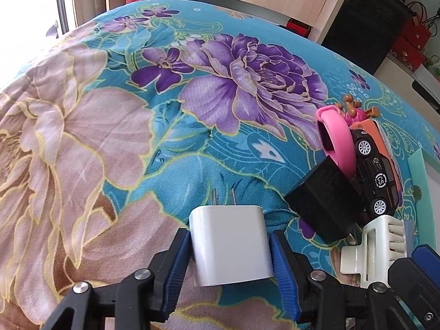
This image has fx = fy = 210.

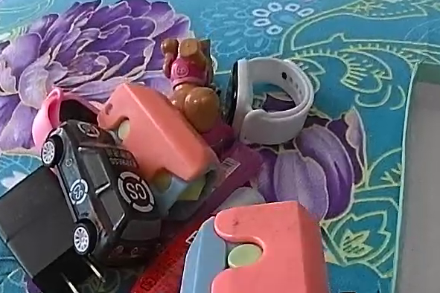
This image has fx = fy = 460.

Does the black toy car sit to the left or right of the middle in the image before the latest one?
right
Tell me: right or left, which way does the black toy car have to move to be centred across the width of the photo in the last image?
right
